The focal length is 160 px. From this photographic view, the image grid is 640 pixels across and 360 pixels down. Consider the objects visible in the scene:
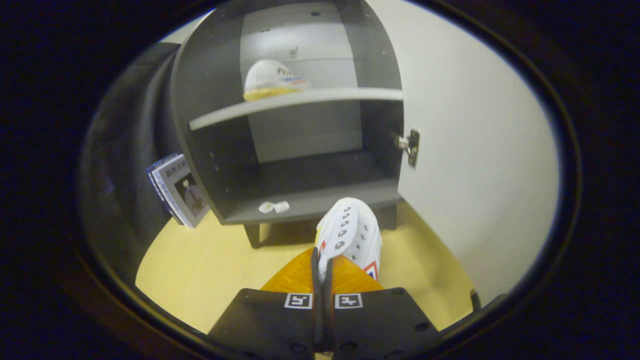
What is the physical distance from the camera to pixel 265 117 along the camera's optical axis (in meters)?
0.427

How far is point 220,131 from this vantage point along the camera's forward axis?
264 millimetres

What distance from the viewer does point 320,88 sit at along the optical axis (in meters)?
0.380

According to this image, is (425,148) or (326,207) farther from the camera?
(326,207)

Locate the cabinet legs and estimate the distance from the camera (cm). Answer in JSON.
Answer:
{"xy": [255, 234], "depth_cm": 32.5}

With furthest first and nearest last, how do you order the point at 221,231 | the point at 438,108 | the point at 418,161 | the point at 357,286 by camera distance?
the point at 221,231
the point at 418,161
the point at 438,108
the point at 357,286

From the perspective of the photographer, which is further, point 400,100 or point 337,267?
point 400,100

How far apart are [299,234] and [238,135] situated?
1.036 ft

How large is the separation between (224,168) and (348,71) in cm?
43.5

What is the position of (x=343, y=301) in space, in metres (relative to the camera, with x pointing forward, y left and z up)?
(0.060, -0.010, -0.064)

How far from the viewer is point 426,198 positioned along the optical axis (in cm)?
19.2

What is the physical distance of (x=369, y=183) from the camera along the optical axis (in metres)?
0.320

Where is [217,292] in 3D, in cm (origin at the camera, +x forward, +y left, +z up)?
(21.5, 22.2, -25.5)

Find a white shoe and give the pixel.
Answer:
(350,232)

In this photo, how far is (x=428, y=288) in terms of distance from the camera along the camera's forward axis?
0.615 ft

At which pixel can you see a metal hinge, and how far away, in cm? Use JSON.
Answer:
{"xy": [411, 146], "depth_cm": 20.5}

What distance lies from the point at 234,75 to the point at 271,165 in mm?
333

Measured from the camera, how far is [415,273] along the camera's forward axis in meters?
0.227

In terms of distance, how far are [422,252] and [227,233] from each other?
480 mm

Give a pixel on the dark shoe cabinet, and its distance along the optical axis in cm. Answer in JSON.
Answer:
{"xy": [210, 150], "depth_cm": 22.8}

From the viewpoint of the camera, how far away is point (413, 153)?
204mm
